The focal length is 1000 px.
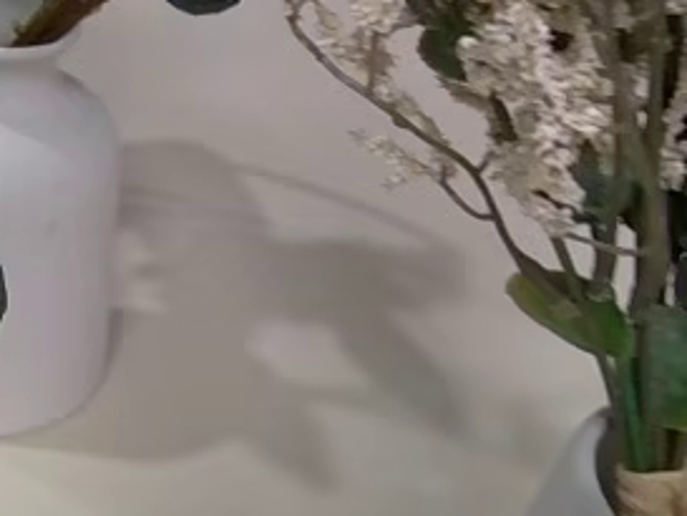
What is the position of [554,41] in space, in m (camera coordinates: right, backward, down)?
(0.032, -0.150, -0.033)

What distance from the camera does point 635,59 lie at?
0.505 feet

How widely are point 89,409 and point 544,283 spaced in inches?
8.58

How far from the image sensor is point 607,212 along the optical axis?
0.529 feet

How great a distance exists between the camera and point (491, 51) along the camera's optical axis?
0.500ft

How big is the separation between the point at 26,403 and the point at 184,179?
171mm

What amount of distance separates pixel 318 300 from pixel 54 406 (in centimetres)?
12.4

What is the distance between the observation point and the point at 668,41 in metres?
0.153

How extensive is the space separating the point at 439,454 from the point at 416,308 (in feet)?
0.277

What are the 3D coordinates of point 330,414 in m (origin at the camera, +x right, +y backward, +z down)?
(-0.005, -0.370, 0.057)

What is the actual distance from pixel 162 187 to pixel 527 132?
1.084 ft

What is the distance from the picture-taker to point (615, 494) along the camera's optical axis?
185 mm

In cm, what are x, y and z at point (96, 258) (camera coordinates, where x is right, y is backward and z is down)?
(-8.1, -32.1, 0.0)

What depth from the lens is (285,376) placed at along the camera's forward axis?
0.382 meters

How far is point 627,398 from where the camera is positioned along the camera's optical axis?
17.5 cm

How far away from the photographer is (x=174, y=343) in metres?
0.386

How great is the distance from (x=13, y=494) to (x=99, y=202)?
0.098 m

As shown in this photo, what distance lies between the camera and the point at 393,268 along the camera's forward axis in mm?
447
